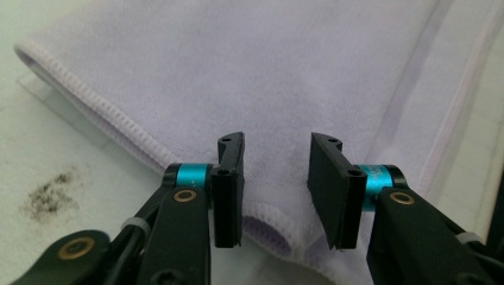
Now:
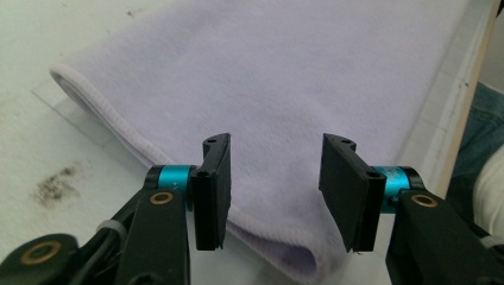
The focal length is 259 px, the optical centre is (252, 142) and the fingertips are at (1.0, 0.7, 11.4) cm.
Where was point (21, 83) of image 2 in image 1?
[6, 71]
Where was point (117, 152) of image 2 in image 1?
[118, 153]
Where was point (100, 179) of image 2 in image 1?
[101, 188]
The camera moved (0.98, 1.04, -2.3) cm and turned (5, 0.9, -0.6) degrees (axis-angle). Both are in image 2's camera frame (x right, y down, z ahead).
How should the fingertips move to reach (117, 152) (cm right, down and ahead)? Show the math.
In image 1: (118, 153)
Lens distortion: small
Corrected for the turn = (118, 153) rotated by (-5, -0.9, 0.6) degrees = (112, 175)
Shift in y = 175 - 152 = 23 px
Pixels from centre = 175 - 142 = 33 px
Depth = (focal length * move down - pixels from centre * move ahead) / shift = (259 * 1.04 - 33 * (-2.3)) / 23 = (269.36 - (-75.9)) / 23 = 345.26 / 23 = 15.0 cm
Right of the camera = (x - centre x) * depth / focal length = (117 - 252) * 15.0 / 259 = -7.8 cm
Down from the camera = (y - centre y) * depth / focal length = (152 - 142) * 15.0 / 259 = 0.6 cm
Offset = (right, down, depth) - fingertips = (-7.8, 0.6, 15.0) - (1.0, 0.7, 11.4) = (-8.8, -0.1, 3.6) cm
Between the fingers? no
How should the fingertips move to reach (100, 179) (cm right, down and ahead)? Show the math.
In image 1: (101, 188)
Lens distortion: small
Corrected for the turn = (101, 188) rotated by (-5, -0.9, 0.6) degrees = (92, 211)
Shift in y = 211 - 179 = 32 px
Pixels from centre = 211 - 142 = 69 px
Depth = (focal length * move down - pixels from centre * move ahead) / shift = (259 * 1.04 - 69 * (-2.3)) / 32 = (269.36 - (-158.7)) / 32 = 428.06 / 32 = 13.4 cm
Right of the camera = (x - centre x) * depth / focal length = (100 - 252) * 13.4 / 259 = -7.9 cm
Down from the camera = (y - centre y) * depth / focal length = (179 - 142) * 13.4 / 259 = 1.9 cm
Offset = (right, down, depth) - fingertips = (-7.9, 1.9, 13.4) - (1.0, 0.7, 11.4) = (-8.9, 1.2, 2.0) cm
Between the fingers? no
